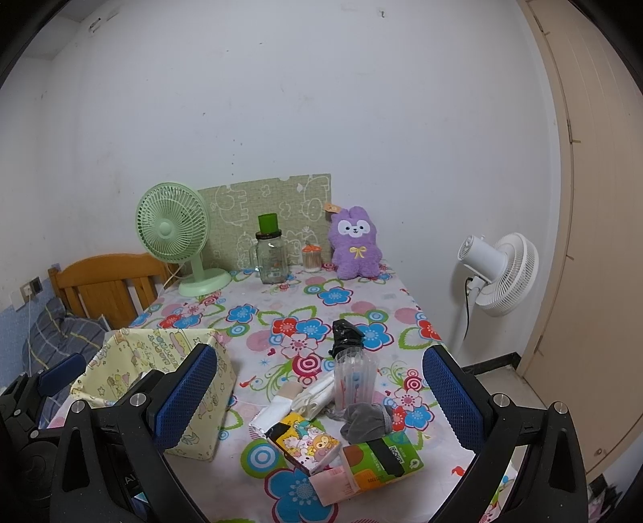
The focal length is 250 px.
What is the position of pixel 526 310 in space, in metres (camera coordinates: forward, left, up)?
(0.935, -1.063, -0.178)

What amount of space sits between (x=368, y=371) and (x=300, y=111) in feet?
2.365

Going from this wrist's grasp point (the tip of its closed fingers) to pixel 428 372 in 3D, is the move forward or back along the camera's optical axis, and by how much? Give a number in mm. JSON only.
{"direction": "back", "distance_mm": 28}

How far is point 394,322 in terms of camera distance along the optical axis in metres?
0.466

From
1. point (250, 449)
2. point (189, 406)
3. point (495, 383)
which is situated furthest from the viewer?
point (495, 383)

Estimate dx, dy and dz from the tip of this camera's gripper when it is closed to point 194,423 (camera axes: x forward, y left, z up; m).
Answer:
(0.070, 0.130, -0.115)

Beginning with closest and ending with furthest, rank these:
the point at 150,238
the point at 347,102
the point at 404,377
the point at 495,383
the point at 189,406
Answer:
the point at 189,406 < the point at 404,377 < the point at 150,238 < the point at 347,102 < the point at 495,383

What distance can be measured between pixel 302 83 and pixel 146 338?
0.777 meters

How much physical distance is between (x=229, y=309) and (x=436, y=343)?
0.459m

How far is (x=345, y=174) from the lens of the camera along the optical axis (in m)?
0.714

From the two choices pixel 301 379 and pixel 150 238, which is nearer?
pixel 301 379

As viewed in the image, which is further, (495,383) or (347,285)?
(495,383)

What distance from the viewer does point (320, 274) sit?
71.5cm

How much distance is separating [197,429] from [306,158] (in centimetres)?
71.7

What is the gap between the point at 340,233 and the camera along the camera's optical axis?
0.685m

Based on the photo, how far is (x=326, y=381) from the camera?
0.853 ft

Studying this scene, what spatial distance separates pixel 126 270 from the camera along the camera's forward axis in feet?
2.494

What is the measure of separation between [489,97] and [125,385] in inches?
51.63

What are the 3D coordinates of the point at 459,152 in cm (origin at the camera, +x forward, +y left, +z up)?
(67.8, -48.3, 42.3)

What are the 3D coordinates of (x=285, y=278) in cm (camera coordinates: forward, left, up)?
(69.2, 9.6, -0.8)

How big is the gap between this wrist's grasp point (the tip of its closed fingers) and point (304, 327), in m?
0.358

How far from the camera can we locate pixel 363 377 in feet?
0.815

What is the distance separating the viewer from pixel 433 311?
90.6 cm

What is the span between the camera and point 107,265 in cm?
74.6

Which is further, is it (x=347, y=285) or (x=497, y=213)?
(x=497, y=213)

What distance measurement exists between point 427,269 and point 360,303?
1.393 feet

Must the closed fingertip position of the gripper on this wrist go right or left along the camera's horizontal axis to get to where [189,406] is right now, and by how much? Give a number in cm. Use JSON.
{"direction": "left", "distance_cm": 5.1}
